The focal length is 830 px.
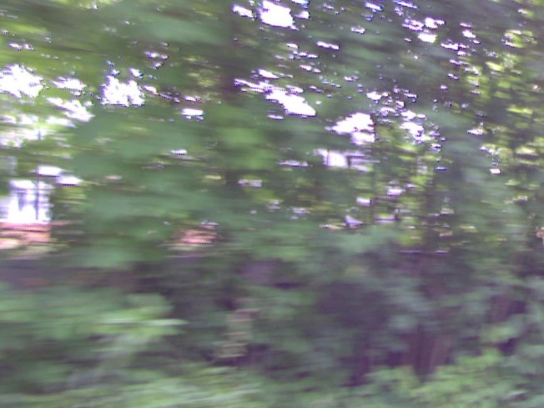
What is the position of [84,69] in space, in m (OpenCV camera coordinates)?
(-0.66, -0.47, 3.24)

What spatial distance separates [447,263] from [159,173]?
5.14ft

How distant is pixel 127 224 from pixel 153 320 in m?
0.86

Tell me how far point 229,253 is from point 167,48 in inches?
30.2

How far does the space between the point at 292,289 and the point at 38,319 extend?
1275mm

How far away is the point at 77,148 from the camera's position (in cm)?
285

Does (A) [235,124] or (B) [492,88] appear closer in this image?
(A) [235,124]

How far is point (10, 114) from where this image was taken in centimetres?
415

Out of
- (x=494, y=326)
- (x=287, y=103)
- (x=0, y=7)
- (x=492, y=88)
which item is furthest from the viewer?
(x=494, y=326)

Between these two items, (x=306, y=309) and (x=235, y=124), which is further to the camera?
(x=306, y=309)

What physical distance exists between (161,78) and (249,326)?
1.74 meters

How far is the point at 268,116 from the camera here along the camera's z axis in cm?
314

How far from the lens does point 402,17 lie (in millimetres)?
3261

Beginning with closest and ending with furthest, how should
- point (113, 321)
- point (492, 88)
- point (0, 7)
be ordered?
point (0, 7)
point (113, 321)
point (492, 88)

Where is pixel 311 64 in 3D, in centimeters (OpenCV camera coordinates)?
(15, -49, 307)

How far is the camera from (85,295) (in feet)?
9.93

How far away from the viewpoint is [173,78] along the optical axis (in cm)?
291

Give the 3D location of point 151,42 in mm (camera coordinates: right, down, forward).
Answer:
(-407, -547, 3097)

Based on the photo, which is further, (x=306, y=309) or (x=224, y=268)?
(x=306, y=309)

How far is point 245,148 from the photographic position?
3318 millimetres

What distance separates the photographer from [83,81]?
9.71ft

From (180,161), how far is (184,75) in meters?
0.32

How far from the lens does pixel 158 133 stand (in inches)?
113
